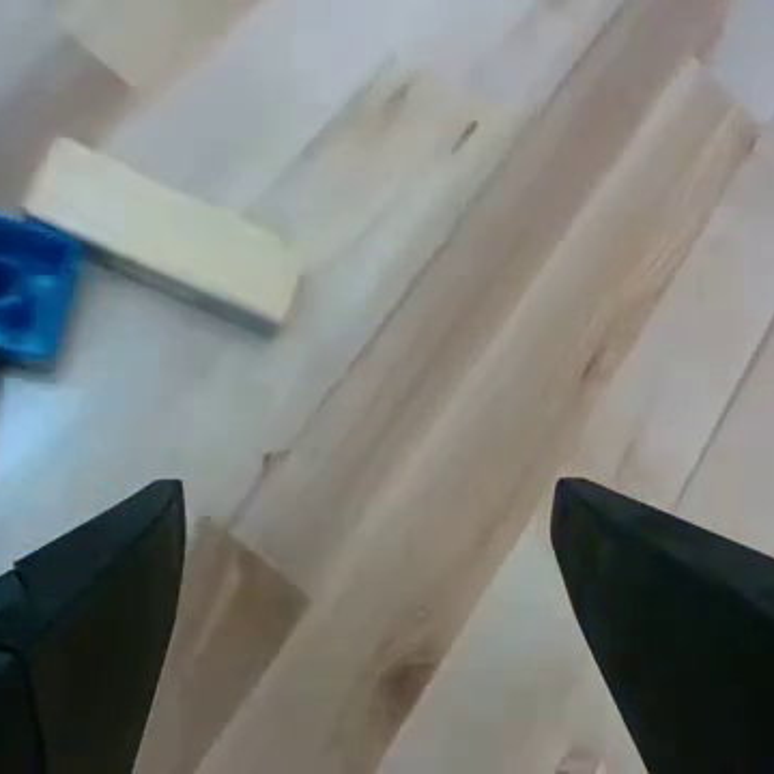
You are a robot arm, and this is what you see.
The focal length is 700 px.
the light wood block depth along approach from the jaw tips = 9.8 cm.
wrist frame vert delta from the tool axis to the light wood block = Up 3.3 cm.
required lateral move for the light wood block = Left.
